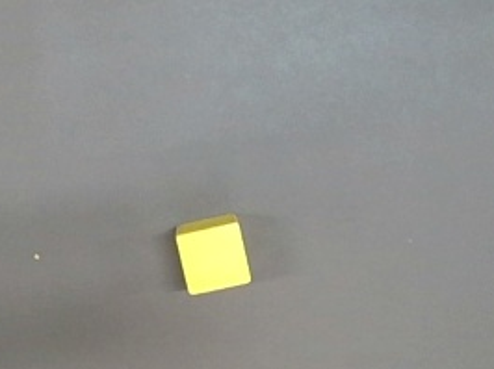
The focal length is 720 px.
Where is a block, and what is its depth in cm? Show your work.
Location: (212, 251)
Endpoints: (205, 219), (220, 289)
Size in pixels = √((220 − 205)² + (289 − 219)²) = 72 px
Actual size ≈ 5.7 cm
Depth = focal length × actual size ÷ size in pixels = 720 × 5.7 ÷ 72 = 57.0 cm
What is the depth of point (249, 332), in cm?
61.2
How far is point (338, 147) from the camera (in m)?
0.586
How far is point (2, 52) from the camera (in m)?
0.584
